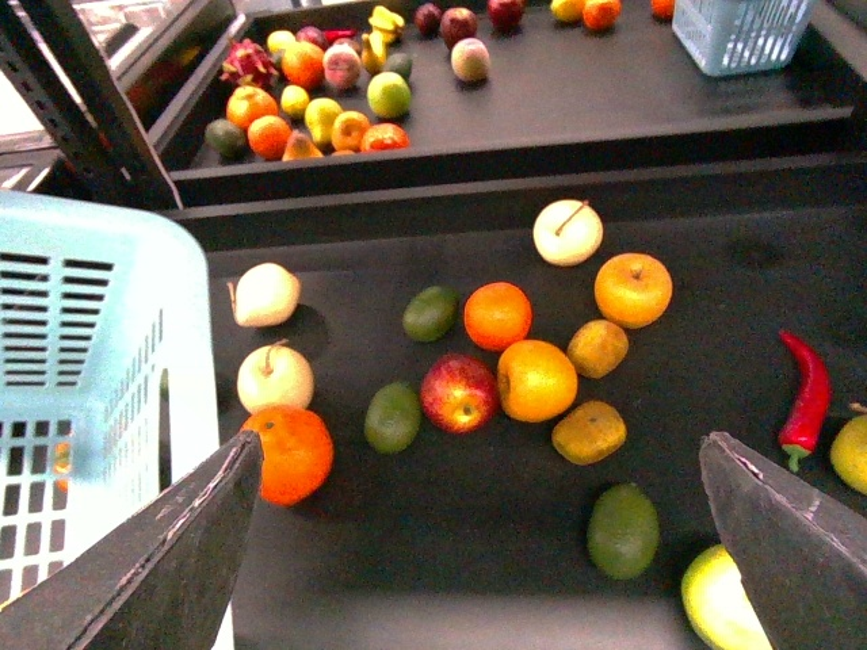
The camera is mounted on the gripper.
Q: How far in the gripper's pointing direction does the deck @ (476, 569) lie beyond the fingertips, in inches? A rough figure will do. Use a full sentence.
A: For the fingertips to be even with the deck @ (476, 569), the arm must advance 10 inches.
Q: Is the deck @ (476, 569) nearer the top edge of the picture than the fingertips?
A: No.
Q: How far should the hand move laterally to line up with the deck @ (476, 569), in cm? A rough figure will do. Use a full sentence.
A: The left/right gap between the gripper fingers and the deck @ (476, 569) measures 3 centimetres to the right.
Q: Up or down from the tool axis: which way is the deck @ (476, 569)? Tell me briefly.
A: You'd move down.
